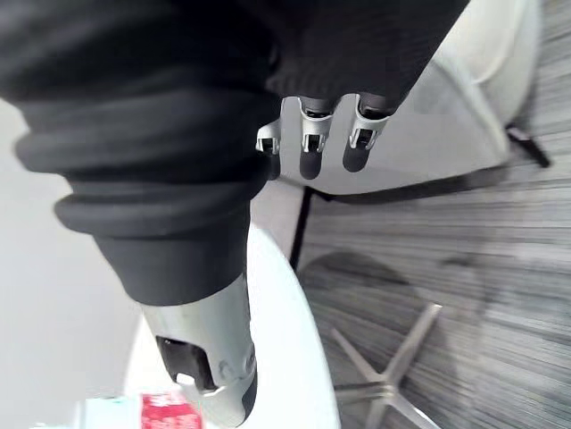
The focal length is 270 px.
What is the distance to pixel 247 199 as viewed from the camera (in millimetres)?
63

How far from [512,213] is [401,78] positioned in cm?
64.8

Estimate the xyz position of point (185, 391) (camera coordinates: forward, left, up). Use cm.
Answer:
(7.3, 2.5, -4.5)

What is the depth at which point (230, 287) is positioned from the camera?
6.9 cm

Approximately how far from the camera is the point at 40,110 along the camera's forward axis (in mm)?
43

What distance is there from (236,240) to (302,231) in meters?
0.964

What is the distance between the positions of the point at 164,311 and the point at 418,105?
0.453 m

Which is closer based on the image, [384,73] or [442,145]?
[384,73]

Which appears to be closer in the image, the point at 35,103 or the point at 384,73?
the point at 35,103

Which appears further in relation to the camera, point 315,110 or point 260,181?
point 315,110

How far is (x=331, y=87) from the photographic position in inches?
2.97

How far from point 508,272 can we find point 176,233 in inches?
26.95

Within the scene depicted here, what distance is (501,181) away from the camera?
0.574 m

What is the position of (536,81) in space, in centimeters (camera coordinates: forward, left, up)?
(55.6, -53.6, 29.5)

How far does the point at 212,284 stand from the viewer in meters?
0.064

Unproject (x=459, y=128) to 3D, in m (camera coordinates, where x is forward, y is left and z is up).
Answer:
(0.451, -0.298, 0.159)

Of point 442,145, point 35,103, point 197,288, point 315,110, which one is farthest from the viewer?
point 442,145

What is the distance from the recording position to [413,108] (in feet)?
1.347

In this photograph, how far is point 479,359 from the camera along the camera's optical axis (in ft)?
1.773

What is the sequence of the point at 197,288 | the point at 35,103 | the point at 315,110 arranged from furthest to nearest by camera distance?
1. the point at 315,110
2. the point at 197,288
3. the point at 35,103

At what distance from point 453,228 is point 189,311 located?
71.0cm

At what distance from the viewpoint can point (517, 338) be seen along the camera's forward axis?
19.89 inches

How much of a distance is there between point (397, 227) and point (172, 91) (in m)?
0.778
